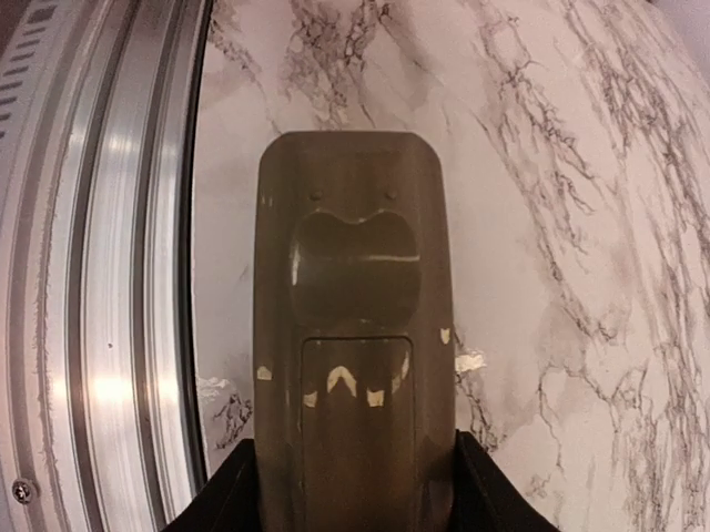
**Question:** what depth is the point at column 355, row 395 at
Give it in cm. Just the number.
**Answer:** 7.6

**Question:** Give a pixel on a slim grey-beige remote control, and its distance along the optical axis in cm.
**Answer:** column 354, row 333, 7.9cm

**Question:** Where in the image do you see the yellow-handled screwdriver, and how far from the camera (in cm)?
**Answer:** No yellow-handled screwdriver in this image.

